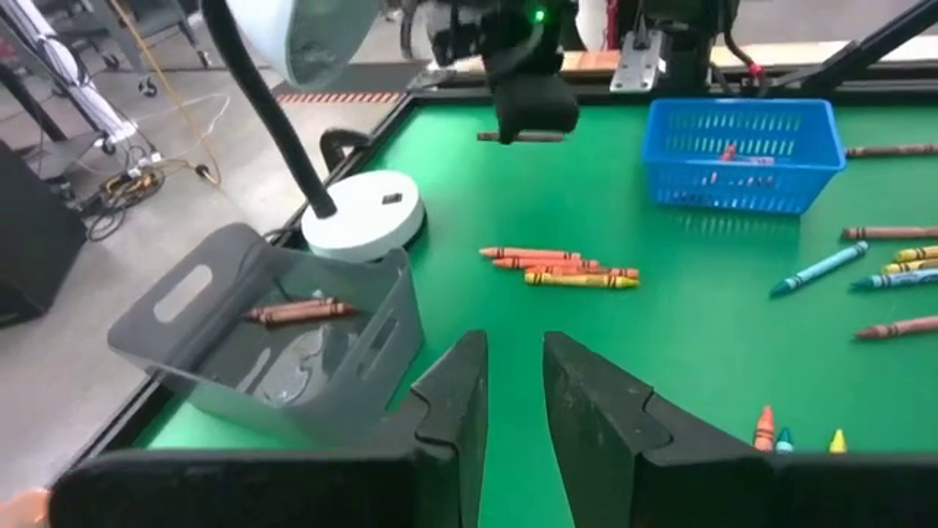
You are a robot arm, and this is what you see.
Swiping the yellow-tipped orange crayon at (764, 423) away from the gripper: right or left, from the camera's view?
right
Hooking the blue crayon at (855, 251) and towing it leftward across the picture would take it which way, away from the centre or toward the centre?
toward the centre
Cropping away the upper part of the picture bit by bit, which of the yellow-tipped orange crayon at (764, 423) or the blue crayon at (855, 251) is the last to remain?
the yellow-tipped orange crayon
